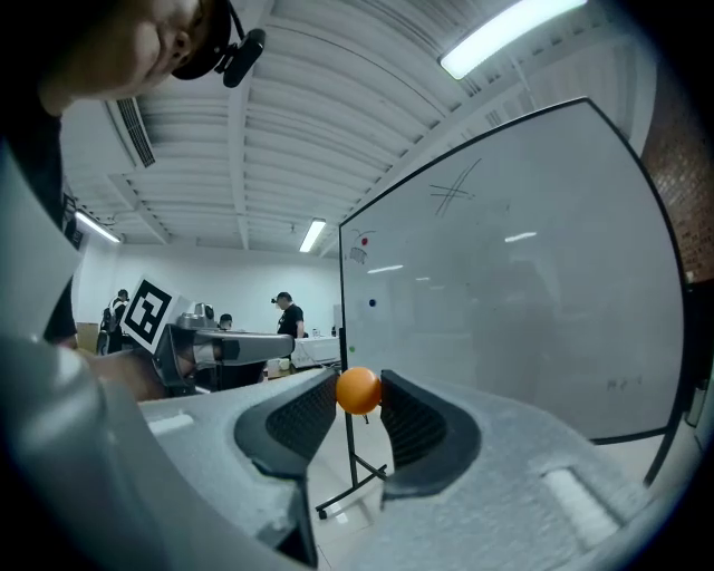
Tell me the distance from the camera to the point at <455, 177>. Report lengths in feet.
1.4 feet
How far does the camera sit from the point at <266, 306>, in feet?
10.9 feet
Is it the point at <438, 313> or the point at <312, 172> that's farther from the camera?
The point at <312, 172>
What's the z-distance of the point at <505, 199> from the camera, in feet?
1.1 feet
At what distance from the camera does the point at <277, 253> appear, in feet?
12.0 feet
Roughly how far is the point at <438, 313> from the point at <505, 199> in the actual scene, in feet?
1.2 feet
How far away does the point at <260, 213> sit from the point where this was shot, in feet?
8.1 feet
